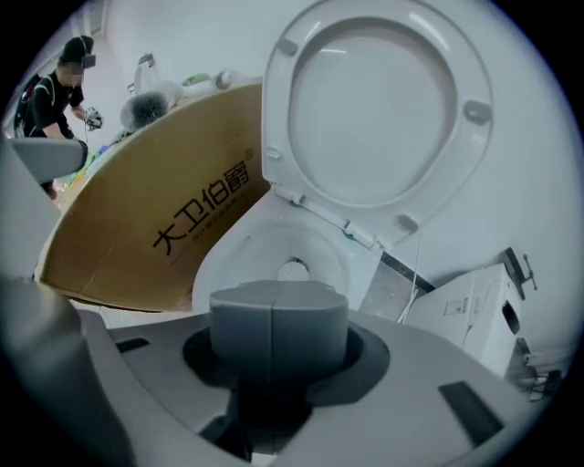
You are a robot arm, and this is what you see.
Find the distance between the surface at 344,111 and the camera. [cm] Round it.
~16 cm.
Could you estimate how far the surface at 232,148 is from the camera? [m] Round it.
~0.31 m.
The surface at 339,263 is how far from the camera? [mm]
~349 mm.
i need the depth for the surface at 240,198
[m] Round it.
~0.44 m.
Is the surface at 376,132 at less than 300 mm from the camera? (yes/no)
Yes.
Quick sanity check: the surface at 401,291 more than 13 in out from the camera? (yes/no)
Yes.
